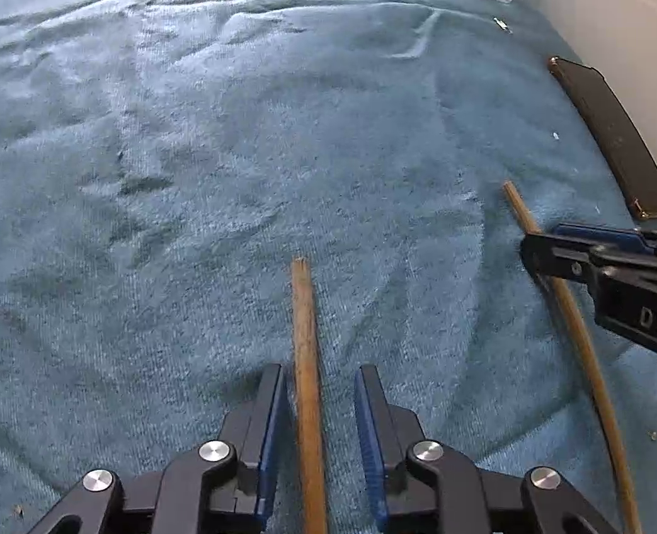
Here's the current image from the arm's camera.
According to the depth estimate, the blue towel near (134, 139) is 0.148 m from the camera.
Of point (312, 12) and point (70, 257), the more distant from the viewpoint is point (312, 12).
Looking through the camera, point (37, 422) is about 0.099 m away.
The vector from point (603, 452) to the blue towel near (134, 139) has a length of 0.270 m.
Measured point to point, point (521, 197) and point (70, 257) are 0.215 m apart.
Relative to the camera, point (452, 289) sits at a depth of 0.156 m.
